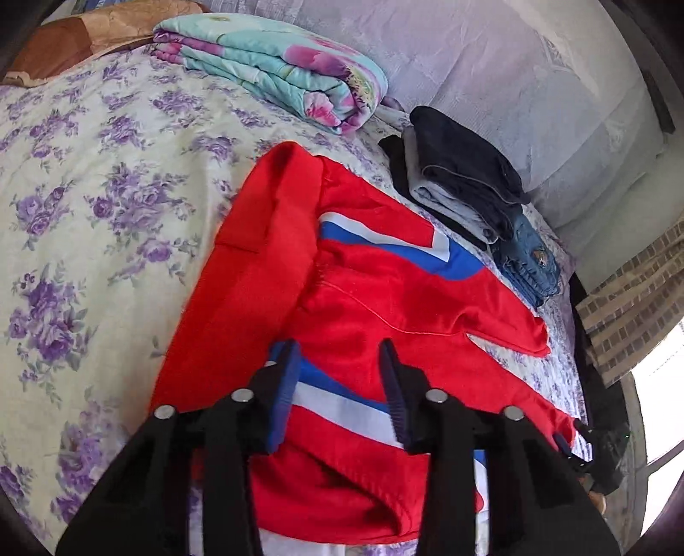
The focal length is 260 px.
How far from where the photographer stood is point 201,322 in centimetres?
10.8

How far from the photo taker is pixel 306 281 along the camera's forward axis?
0.496ft

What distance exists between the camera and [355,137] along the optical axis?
39.5 centimetres

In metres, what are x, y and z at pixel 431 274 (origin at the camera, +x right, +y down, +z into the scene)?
(0.097, -0.007, 0.263)

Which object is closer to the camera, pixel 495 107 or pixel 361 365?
pixel 361 365

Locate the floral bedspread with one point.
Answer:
(86, 192)

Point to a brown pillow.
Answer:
[64,43]

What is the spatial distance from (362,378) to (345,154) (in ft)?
0.932

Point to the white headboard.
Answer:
[513, 64]

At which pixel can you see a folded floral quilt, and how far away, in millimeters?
[273, 64], 289 millimeters

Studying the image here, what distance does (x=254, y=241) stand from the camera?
145 mm

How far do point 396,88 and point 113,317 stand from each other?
2.702ft

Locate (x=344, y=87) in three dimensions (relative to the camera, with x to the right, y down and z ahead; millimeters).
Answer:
(9, -282, 307)

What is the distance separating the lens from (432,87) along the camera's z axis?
57.9 cm

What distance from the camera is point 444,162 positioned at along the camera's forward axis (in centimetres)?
36.1

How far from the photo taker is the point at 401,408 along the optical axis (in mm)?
77

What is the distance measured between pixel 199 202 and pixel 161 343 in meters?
0.099

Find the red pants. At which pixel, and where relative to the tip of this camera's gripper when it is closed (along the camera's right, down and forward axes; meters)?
(364,299), offset (0.016, -0.023, 0.036)

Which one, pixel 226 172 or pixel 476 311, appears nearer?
pixel 226 172

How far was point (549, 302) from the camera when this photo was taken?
70.0cm

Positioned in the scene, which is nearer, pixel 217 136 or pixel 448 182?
pixel 217 136

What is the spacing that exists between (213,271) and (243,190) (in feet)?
0.245
